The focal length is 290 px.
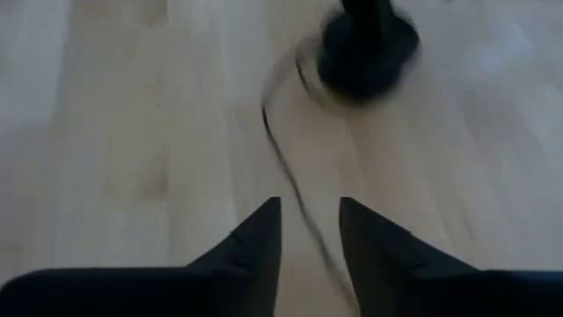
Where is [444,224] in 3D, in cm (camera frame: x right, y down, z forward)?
(10.2, 4.1, 18.1)

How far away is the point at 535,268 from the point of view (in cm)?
17.1

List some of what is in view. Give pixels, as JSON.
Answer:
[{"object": "cord", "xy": [281, 151]}]

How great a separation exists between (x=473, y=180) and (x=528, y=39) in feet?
0.472

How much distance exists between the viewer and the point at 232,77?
8.67 inches

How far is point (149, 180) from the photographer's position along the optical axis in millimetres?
190

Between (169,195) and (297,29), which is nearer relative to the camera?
(169,195)

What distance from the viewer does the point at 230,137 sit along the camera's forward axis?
0.202 meters

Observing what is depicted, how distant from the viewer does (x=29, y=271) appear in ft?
0.554

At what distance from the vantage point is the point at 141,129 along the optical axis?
0.669 feet

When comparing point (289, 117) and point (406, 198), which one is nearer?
point (406, 198)

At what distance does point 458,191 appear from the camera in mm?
188

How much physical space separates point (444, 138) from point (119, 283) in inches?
8.53

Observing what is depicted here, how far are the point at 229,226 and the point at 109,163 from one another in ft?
0.312

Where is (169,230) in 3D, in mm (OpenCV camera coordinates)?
(-72, 44, 179)

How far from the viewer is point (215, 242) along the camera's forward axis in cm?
17.6

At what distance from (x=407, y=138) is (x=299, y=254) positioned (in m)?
0.110

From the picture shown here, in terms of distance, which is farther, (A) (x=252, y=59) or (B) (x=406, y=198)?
(A) (x=252, y=59)
